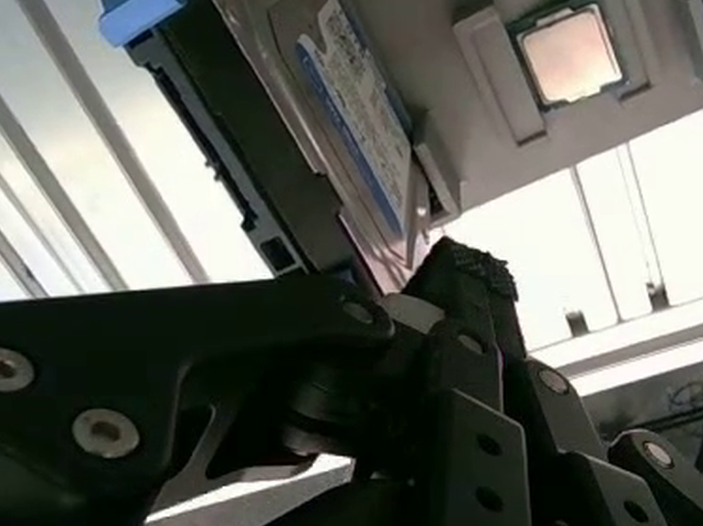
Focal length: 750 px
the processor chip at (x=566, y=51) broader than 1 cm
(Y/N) Y
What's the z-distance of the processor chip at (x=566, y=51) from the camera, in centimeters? 28.0
